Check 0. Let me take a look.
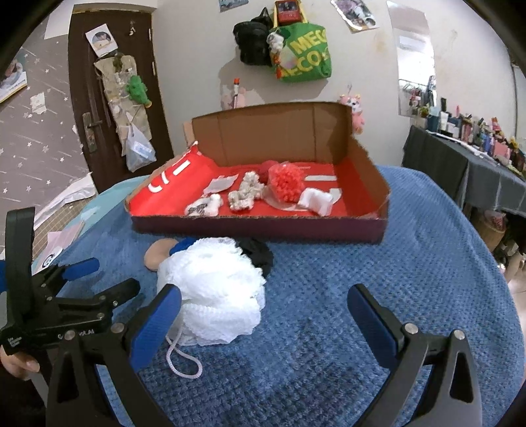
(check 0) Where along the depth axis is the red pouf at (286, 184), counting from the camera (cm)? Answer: 26.9 cm.
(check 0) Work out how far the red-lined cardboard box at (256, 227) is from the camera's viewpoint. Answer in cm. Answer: 21.9 cm.
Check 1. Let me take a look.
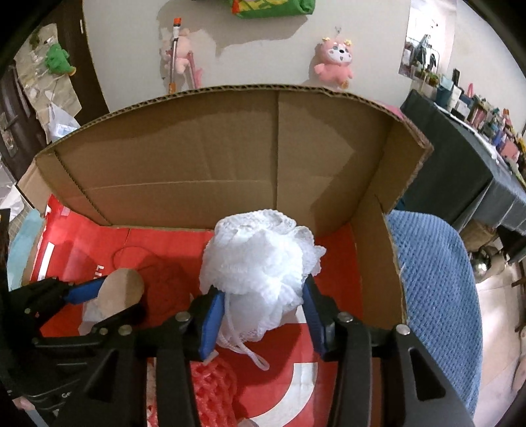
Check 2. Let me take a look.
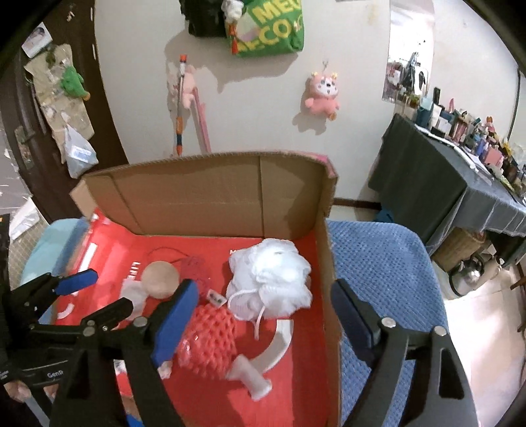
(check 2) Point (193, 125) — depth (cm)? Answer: 102.8 cm.
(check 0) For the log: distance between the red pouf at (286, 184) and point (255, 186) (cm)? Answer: 6.1 cm.
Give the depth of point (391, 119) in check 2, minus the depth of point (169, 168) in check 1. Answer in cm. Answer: 71.2 cm.
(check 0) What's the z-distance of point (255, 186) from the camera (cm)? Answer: 31.2 cm.
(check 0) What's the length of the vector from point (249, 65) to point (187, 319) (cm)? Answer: 140.2 cm.
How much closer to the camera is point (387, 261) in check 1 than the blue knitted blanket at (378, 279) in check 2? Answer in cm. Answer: 13.9 cm.
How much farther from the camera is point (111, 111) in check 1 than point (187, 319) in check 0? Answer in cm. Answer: 79.4 cm.
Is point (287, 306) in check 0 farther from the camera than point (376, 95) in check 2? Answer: No.
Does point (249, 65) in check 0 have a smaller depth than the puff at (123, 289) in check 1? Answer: No.
